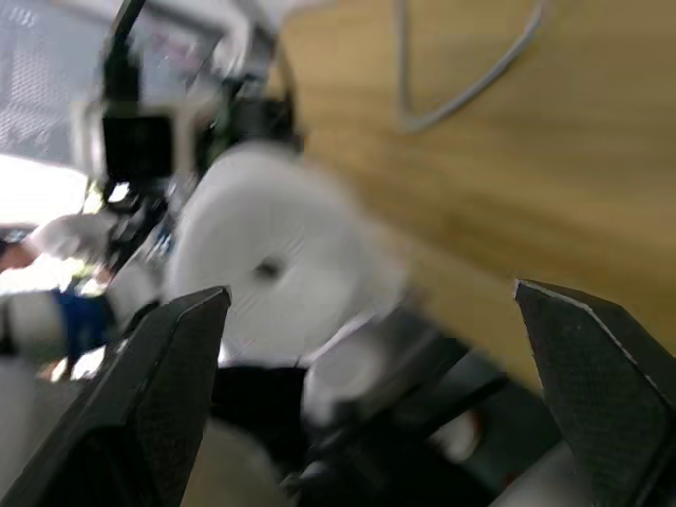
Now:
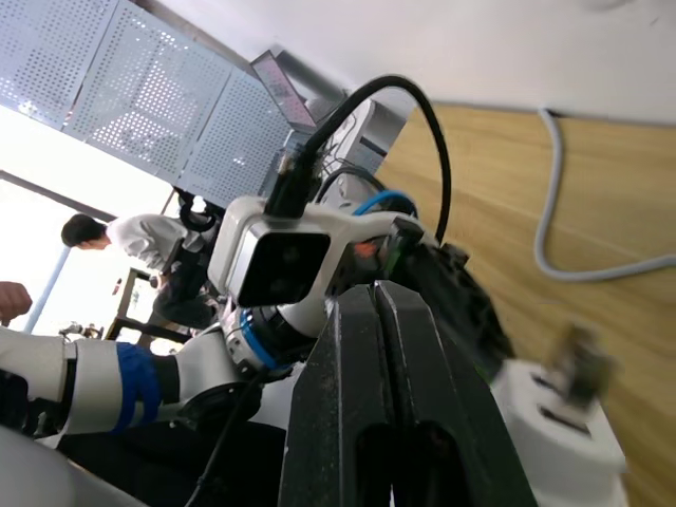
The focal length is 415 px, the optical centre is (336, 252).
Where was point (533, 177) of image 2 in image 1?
[394, 48]
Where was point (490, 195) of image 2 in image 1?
[364, 77]
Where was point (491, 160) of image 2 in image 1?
[358, 44]
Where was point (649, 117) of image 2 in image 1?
out of view
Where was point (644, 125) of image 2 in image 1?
out of view
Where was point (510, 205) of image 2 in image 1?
[381, 80]
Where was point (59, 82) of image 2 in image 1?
out of view
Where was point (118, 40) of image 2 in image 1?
out of view
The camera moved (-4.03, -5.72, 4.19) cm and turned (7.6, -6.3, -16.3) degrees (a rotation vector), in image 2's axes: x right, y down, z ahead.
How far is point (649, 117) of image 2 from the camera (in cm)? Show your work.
Same point in image 1: out of view, so can't triangulate
Estimated depth ~ 38.1 cm
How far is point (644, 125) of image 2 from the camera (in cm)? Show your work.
Same point in image 1: out of view, so can't triangulate
Estimated depth ~ 37.1 cm
